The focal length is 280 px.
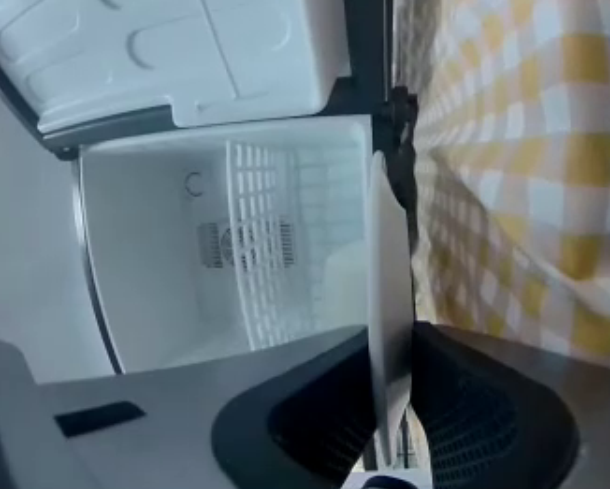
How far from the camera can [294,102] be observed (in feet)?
0.590

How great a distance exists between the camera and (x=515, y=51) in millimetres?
48

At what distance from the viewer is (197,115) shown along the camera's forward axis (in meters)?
0.203

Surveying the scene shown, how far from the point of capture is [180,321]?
1.935ft

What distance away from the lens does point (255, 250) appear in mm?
430

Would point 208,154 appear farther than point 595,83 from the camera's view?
Yes

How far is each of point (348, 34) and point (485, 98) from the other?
13.7cm

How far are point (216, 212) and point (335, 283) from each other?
26.6 centimetres

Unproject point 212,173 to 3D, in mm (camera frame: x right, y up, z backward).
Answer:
(-180, 129, -549)

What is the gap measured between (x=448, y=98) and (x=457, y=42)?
0.121 ft

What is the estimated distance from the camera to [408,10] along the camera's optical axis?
172mm

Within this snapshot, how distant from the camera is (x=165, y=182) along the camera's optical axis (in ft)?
1.758

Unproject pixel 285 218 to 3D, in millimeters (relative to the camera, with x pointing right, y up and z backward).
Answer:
(-37, 47, -535)

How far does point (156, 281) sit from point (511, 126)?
1.925 ft

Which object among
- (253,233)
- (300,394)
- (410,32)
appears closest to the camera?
(300,394)

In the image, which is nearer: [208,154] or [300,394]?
[300,394]

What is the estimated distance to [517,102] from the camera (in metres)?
0.053

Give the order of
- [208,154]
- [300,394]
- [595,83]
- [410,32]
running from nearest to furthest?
[595,83] < [300,394] < [410,32] < [208,154]

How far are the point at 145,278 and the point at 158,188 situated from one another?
0.157 metres

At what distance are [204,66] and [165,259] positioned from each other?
1.392 ft

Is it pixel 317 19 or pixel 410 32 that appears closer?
pixel 317 19

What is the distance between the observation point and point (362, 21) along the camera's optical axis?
6.05 inches

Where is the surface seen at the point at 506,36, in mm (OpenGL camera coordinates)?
(52, 56, -50)
